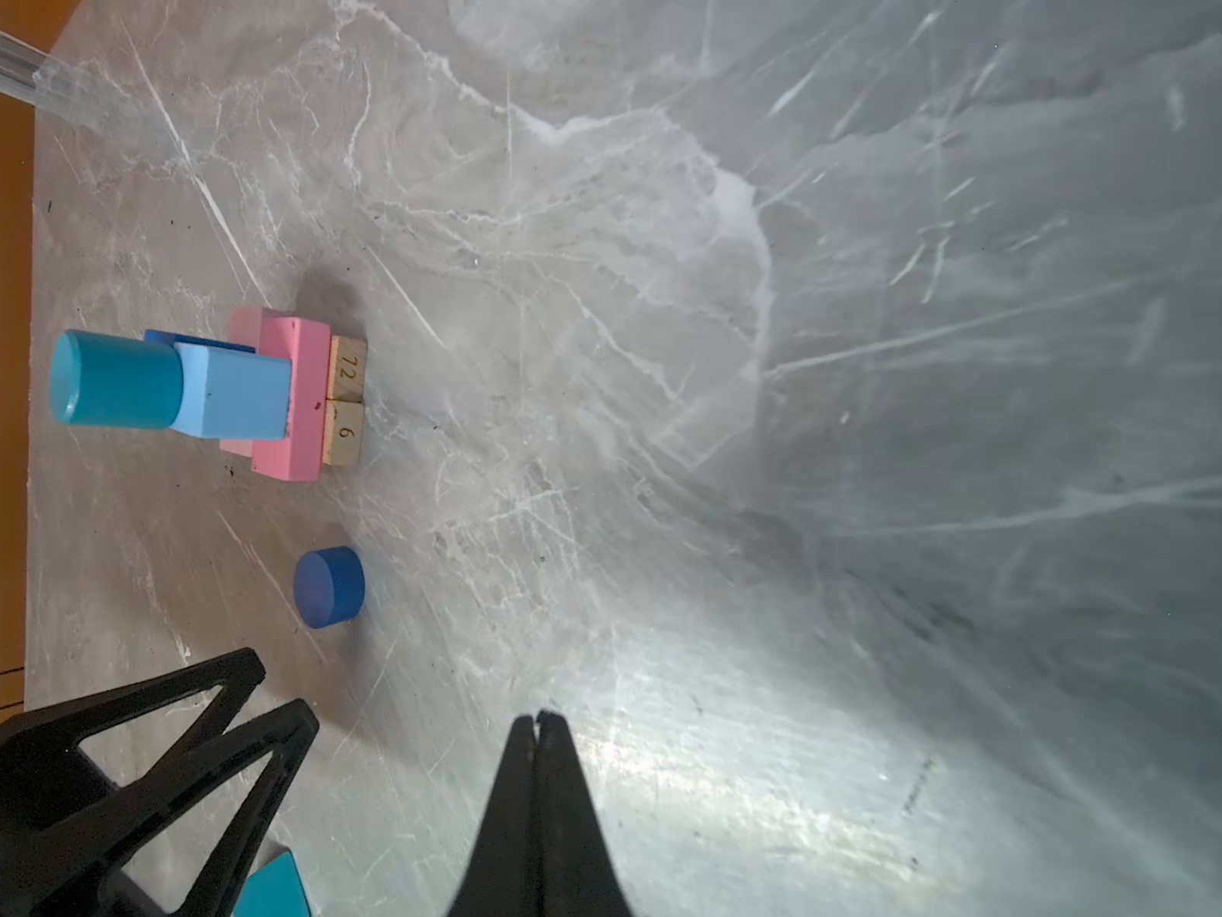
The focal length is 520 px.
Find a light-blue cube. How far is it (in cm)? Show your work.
Position in the image: (236, 385)
Edge pixels: (225, 438), (233, 350)
Apparent size = √((233 − 225)² + (438 − 350)²) = 88 px
Real size ≈ 3.0 cm
Distance from the camera = focal length × real size / apparent size = 520 × 3.0 / 88 = 17.7 cm
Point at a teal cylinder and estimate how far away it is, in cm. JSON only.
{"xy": [113, 375], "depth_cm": 16.8}
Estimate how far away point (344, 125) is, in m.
0.23
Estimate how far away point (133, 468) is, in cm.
37.5
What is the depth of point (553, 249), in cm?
16.8
